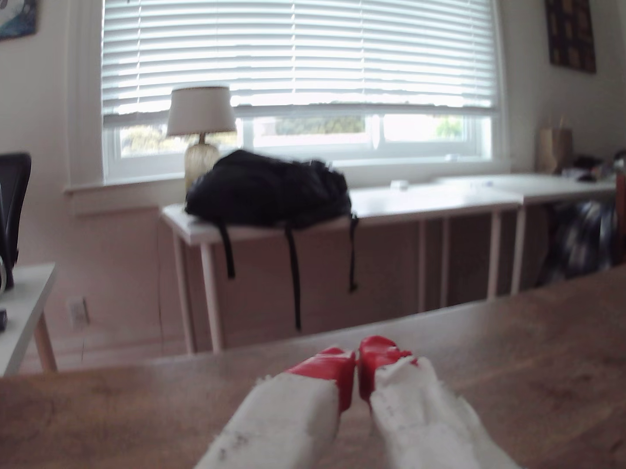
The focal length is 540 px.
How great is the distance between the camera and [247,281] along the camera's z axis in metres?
1.939

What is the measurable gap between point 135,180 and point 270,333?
2.514 ft

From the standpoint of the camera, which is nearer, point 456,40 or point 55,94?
point 55,94

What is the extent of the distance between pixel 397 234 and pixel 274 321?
0.617 m

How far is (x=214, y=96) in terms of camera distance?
1503mm

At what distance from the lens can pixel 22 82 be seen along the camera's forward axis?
1.522 metres

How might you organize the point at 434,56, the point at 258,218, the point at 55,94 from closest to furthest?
the point at 258,218, the point at 55,94, the point at 434,56

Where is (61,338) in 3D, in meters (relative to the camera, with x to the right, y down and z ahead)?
(-0.917, 0.375, 1.735)

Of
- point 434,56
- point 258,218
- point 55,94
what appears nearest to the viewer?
point 258,218

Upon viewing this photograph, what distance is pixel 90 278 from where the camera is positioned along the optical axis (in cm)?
174.4

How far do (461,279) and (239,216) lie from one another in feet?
4.520

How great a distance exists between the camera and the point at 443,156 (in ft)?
7.070

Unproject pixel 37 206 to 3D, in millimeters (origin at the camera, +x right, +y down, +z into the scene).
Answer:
(-949, -103, 1628)

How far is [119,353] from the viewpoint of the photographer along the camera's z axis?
5.984 ft

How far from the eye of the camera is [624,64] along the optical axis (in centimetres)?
251.6

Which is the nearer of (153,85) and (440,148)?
(153,85)

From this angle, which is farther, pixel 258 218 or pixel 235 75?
pixel 235 75

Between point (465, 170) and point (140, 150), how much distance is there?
51.78 inches

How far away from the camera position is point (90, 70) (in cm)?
160.3

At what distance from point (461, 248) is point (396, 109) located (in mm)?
715

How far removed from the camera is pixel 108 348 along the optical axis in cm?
180.7

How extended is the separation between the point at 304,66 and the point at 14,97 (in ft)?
3.484

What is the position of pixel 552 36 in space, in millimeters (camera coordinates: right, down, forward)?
(1206, -1008, 2269)
